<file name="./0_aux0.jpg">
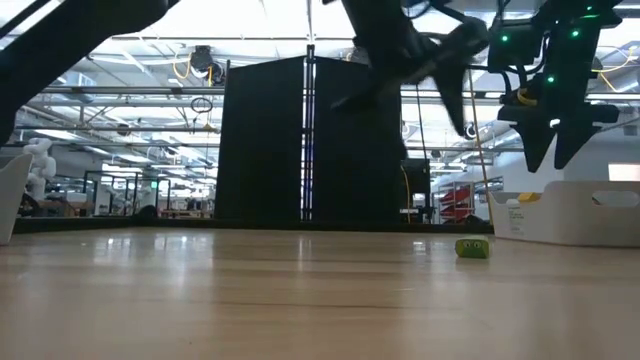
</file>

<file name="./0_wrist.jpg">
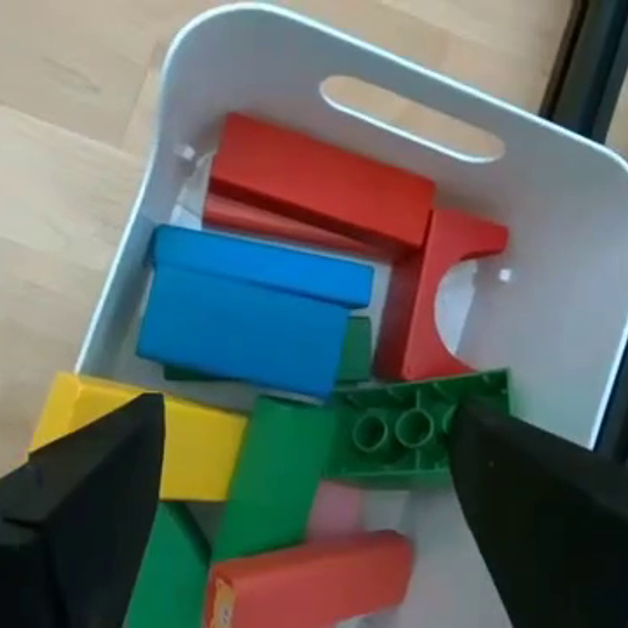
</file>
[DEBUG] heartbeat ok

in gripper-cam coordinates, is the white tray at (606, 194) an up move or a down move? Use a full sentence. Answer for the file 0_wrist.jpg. To point straight at the white tray at (606, 194), the robot's hand shifts in its camera picture up.
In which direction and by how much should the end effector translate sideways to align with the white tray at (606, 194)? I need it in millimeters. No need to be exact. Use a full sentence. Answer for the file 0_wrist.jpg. The left-right offset of the white tray at (606, 194) with respect to the end effector is 88 mm right.
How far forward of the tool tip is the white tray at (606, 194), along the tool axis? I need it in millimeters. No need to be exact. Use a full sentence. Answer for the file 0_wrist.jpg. Along the tool axis, the white tray at (606, 194) sits beyond the tool tip by 65 mm.
